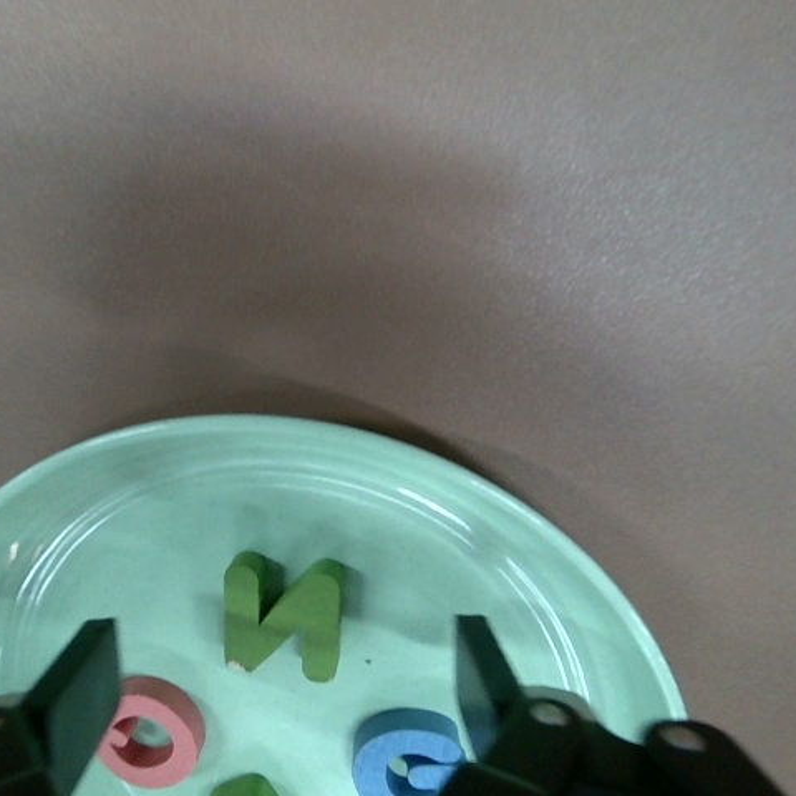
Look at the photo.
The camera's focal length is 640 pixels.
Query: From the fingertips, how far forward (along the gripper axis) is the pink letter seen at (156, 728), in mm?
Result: 15 millimeters or so.
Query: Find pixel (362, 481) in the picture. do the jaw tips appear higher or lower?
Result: The jaw tips are lower in the picture.
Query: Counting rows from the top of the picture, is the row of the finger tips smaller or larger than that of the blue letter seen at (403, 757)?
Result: The row number is smaller for the finger tips.
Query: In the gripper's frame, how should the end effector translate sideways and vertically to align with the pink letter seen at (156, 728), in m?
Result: It's 0.038 meters to the left and 0.037 meters down in the gripper's frame.
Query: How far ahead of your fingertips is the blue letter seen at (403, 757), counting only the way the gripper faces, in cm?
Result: 0.6 centimeters forward.
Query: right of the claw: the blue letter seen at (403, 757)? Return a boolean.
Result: true
